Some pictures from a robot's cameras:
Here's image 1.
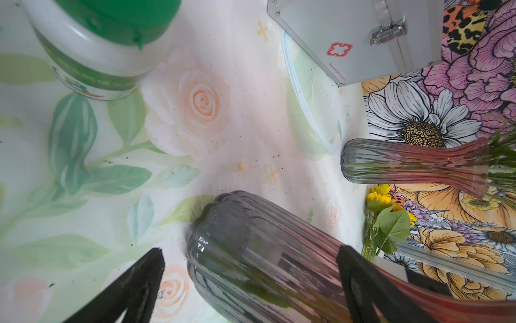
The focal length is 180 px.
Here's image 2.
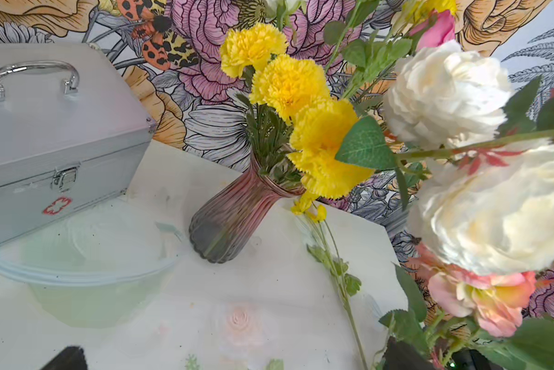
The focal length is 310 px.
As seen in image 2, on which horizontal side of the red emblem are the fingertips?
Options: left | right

right

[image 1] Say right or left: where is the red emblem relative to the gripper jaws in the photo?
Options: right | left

right

